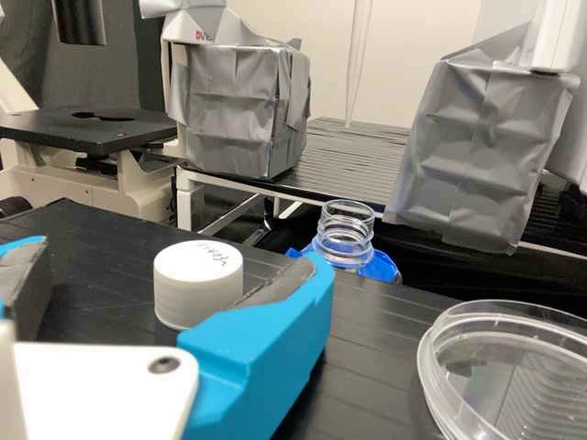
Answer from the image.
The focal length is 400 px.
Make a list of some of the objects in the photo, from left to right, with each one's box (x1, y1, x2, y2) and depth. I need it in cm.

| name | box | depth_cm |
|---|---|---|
| white plastic cap | [154, 240, 243, 330] | 16.6 |
| clear plastic bottle | [312, 200, 375, 271] | 24.7 |
| clear petri dish | [417, 301, 587, 440] | 17.2 |

